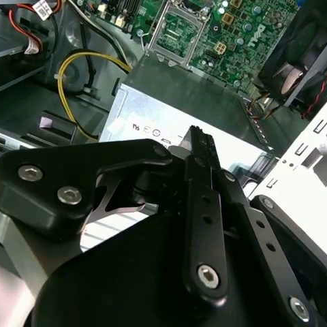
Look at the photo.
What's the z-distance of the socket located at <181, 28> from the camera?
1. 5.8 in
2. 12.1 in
2
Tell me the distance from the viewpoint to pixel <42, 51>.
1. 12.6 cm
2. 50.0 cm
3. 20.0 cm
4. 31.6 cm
4
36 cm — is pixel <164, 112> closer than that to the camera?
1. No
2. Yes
2
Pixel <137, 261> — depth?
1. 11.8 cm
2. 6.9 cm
2
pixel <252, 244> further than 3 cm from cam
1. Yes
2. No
1
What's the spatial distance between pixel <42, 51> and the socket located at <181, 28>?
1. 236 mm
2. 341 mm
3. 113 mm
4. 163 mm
4
